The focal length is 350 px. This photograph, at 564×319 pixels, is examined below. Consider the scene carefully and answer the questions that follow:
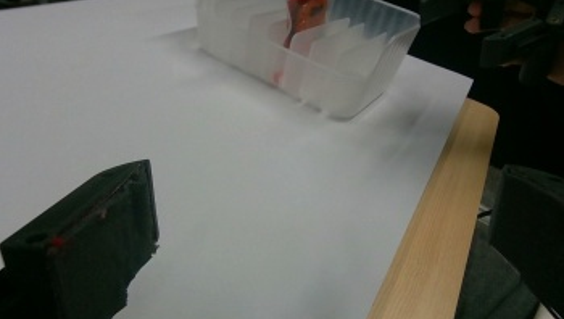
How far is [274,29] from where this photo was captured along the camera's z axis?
36.1 cm

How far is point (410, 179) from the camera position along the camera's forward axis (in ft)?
0.99

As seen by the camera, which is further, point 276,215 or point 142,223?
point 276,215

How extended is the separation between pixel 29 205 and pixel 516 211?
0.25 meters

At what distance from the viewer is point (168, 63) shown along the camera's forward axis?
0.39 m

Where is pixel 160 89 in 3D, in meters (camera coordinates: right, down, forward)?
(-0.118, -0.068, 0.344)

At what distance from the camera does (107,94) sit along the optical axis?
0.32 metres

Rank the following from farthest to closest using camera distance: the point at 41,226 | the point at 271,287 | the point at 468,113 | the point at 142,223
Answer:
the point at 468,113 > the point at 271,287 > the point at 142,223 > the point at 41,226

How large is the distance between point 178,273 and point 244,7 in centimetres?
30.0

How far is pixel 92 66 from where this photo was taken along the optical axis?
354 mm

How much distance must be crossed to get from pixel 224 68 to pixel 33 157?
21.5cm

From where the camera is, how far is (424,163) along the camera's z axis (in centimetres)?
32.8

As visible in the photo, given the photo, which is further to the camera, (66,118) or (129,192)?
(66,118)

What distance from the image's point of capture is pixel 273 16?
0.38 metres

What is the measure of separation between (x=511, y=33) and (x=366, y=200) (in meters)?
0.15

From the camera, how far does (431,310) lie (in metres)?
0.22

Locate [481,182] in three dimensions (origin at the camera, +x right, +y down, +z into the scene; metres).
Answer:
(0.202, 0.024, 0.348)

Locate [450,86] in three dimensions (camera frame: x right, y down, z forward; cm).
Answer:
(23.8, -10.4, 48.8)

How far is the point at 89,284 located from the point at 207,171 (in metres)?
0.20

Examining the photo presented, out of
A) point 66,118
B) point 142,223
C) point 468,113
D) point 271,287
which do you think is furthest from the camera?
point 468,113

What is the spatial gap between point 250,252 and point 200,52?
0.942ft

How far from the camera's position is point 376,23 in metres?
0.41

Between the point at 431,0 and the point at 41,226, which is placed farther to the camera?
the point at 431,0
